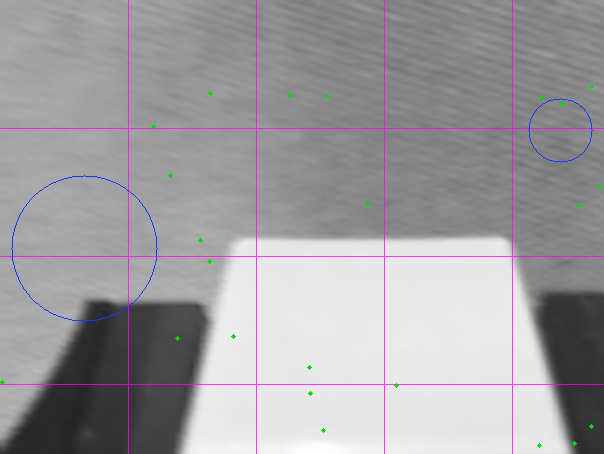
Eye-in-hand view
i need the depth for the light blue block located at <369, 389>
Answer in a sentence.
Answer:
Judging by eye, the light blue block located at <369, 389> is 3.5 in from the camera.
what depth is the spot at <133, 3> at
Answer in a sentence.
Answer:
In this image, the depth of the spot at <133, 3> is roughly 7.5 in.
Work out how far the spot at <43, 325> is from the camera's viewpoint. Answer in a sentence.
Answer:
Measured from the camera, the spot at <43, 325> is 8.1 in away.
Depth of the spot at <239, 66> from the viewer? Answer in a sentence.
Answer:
From the viewpoint of this photo, the spot at <239, 66> is 7.6 in away.
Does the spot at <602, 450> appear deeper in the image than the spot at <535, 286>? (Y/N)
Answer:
N
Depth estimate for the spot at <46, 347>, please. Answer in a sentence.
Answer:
The spot at <46, 347> appears at a camera distance of 8.2 in.
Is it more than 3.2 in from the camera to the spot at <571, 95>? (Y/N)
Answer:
Y
